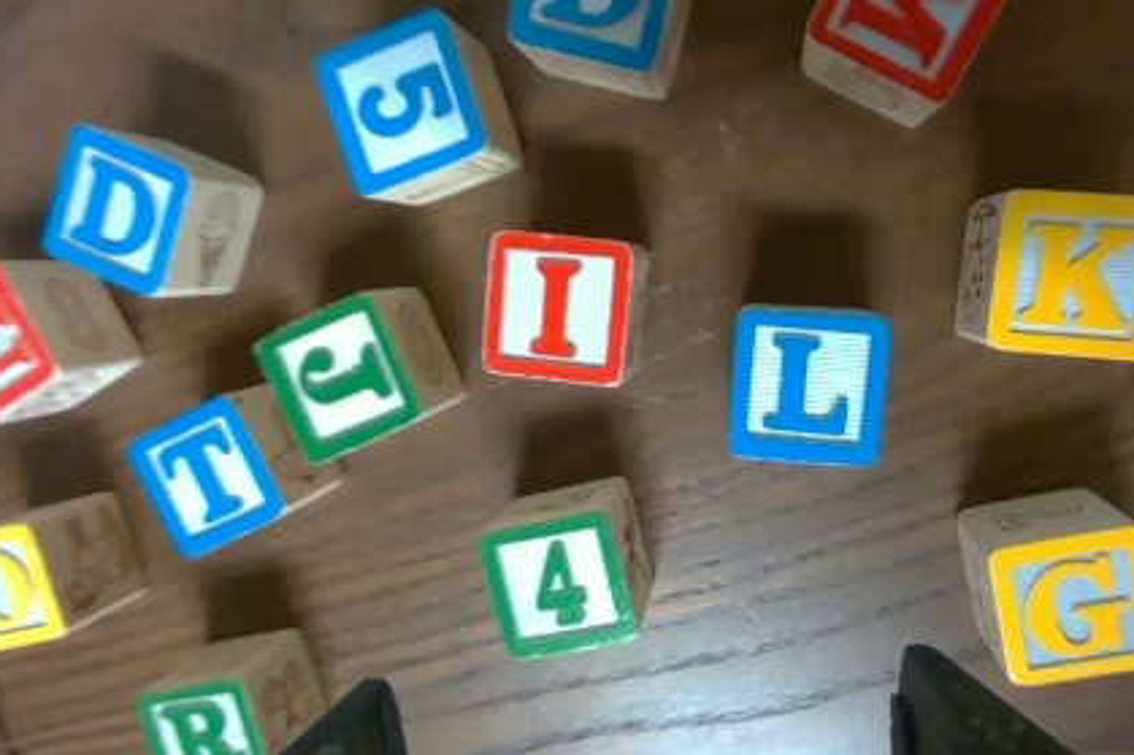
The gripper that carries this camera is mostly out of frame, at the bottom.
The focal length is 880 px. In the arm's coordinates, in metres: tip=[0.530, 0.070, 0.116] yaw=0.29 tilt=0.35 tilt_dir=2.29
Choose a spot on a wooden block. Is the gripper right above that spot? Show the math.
Wooden block: pixel (1056, 556)
Going straight down, the gripper lands at: (701, 507)
Error right in the picture ~ 0.073 m
Error up in the picture ~ -0.001 m
Picture right, in the arm's axes = (cos(yaw), sin(yaw)) = (cos(0.29), sin(0.29)) = (0.958, 0.286)
Picture up, in the arm's axes = (-sin(yaw), cos(yaw)) = (-0.286, 0.958)
Move = error right * picture right + error up * picture up = 0.073 * (0.958, 0.286) + (-0.001) * (-0.286, 0.958) = (0.070, 0.020) m
New position = tip + move = (0.530, 0.070) + (0.070, 0.020) = (0.600, 0.090) m
Distance to move = sqrt(0.070**2 + 0.020**2) = 0.073 m
Lined up (within 0.02 m)? 0.073 >= 0.02, so no
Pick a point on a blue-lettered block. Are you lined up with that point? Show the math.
Blue-lettered block: pixel (810, 353)
Going straight down, the gripper lands at: (701, 507)
Error right in the picture ~ 0.023 m
Error up in the picture ~ 0.039 m
Picture right, in the arm's axes = (cos(yaw), sin(yaw)) = (cos(0.29), sin(0.29)) = (0.958, 0.286)
Picture up, in the arm's axes = (-sin(yaw), cos(yaw)) = (-0.286, 0.958)
Move = error right * picture right + error up * picture up = 0.023 * (0.958, 0.286) + 0.039 * (-0.286, 0.958) = (0.011, 0.044) m
New position = tip + move = (0.530, 0.070) + (0.011, 0.044) = (0.541, 0.114) m
Distance to move = sqrt(0.011**2 + 0.044**2) = 0.045 m
Lined up (within 0.02 m)? 0.045 >= 0.02, so no
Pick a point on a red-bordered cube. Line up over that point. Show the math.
Red-bordered cube: pixel (564, 299)
Going straight down, the gripper lands at: (701, 507)
Error right in the picture ~ -0.027 m
Error up in the picture ~ 0.050 m
Picture right, in the arm's axes = (cos(yaw), sin(yaw)) = (cos(0.29), sin(0.29)) = (0.958, 0.286)
Picture up, in the arm's axes = (-sin(yaw), cos(yaw)) = (-0.286, 0.958)
Move = error right * picture right + error up * picture up = -0.027 * (0.958, 0.286) + 0.050 * (-0.286, 0.958) = (-0.040, 0.040) m
New position = tip + move = (0.530, 0.070) + (-0.040, 0.040) = (0.490, 0.110) m
Distance to move = sqrt((-0.040)**2 + 0.040**2) = 0.057 m
Lined up before moving (within 0.02 m)? 0.057 >= 0.02, so no
